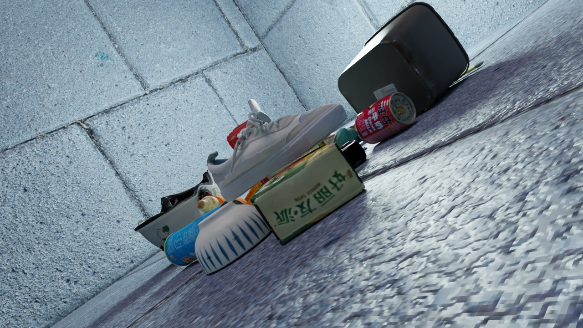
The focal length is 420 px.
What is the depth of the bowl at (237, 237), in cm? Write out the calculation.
Opposite edges: (196, 255), (259, 212)
Physical size across the view ~ 10.8 cm
Size in the image = sqrt((259 - 196)**2 + (255 - 212)**2) = 76 px
Distance = focal length * physical size / size in the image = 420 * 10.8 / 76 = 59.7 cm
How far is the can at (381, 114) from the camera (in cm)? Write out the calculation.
Opposite edges: (358, 132), (413, 103)
Physical size across the view ~ 11.1 cm
Size in the image = sqrt((413 - 358)**2 + (132 - 103)**2) = 62 px
Distance = focal length * physical size / size in the image = 420 * 11.1 / 62 = 75.2 cm
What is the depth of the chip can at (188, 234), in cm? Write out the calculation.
Opposite edges: (165, 241), (226, 204)
Physical size across the view ~ 13.4 cm
Size in the image = sqrt((226 - 165)**2 + (241 - 204)**2) = 71 px
Distance = focal length * physical size / size in the image = 420 * 13.4 / 71 = 79.3 cm
